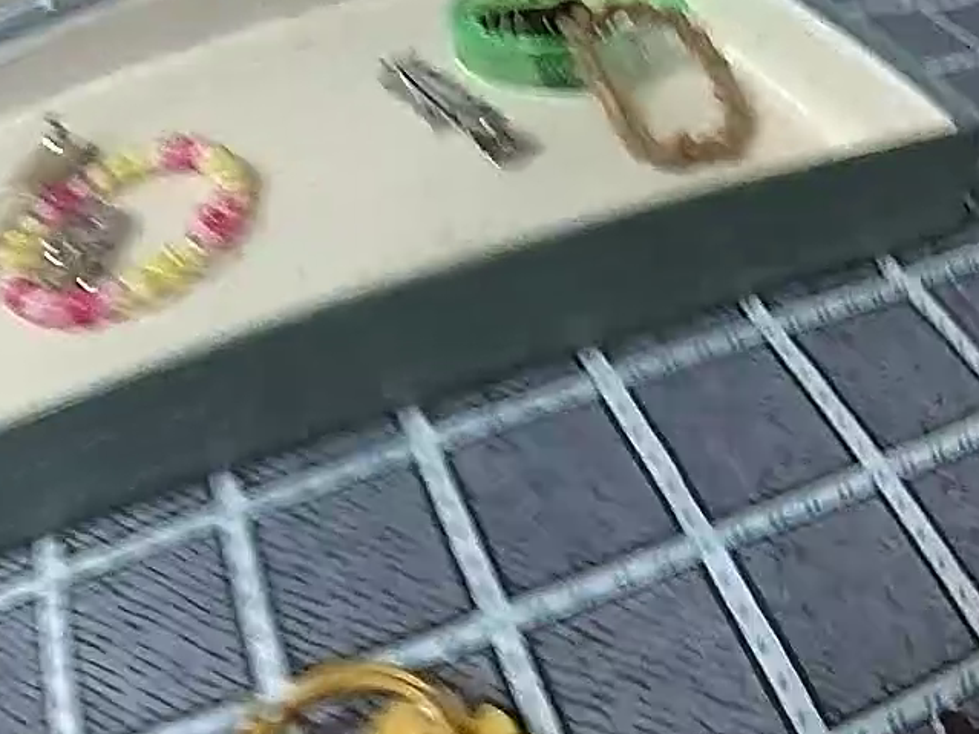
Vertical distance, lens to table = 13 cm
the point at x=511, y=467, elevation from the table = 0 cm
